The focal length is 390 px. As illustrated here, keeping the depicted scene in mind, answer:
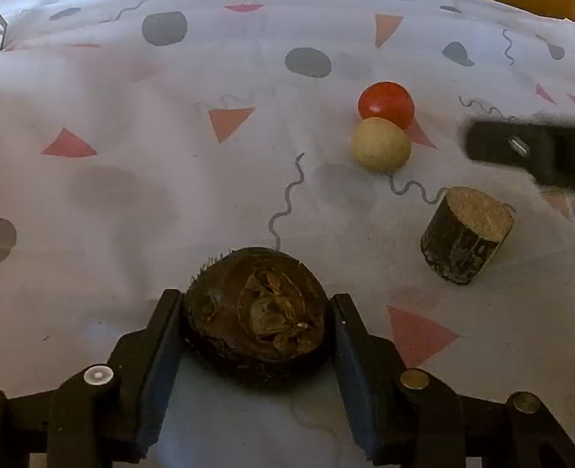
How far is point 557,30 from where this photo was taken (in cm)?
38.3

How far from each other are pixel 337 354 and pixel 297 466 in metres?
0.034

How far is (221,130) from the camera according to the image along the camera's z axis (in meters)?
0.182

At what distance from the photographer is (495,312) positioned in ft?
0.444

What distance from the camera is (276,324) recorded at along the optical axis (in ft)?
0.337

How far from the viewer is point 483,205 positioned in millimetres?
140

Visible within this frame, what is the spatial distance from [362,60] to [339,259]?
0.172 meters

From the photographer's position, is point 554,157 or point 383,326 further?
point 383,326

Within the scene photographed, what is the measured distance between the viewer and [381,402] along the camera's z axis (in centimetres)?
7.6

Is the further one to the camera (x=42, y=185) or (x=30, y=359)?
(x=42, y=185)

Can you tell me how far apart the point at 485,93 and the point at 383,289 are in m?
0.206

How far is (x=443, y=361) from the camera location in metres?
0.120

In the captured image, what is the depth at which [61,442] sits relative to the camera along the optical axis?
0.055 m

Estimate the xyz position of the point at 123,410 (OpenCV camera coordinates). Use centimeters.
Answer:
(-3.3, 3.7, 6.9)

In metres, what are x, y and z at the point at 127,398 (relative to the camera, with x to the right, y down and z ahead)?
(-0.032, 0.035, 0.072)

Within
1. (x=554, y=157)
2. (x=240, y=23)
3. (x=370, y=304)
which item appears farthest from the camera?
(x=240, y=23)
